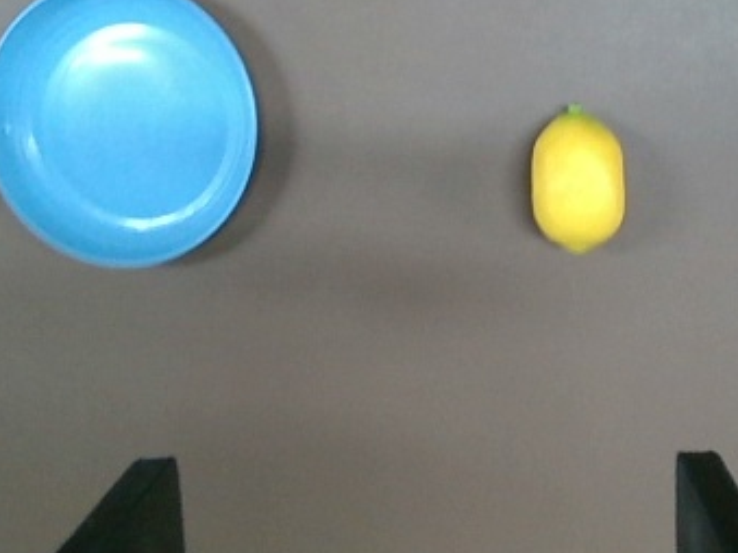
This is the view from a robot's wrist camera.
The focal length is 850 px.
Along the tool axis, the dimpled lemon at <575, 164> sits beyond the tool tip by 34.4 centimeters.
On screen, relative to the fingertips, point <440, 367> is higher.
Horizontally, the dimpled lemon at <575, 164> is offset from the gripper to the right.
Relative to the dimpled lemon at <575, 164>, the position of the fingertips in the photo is lower.
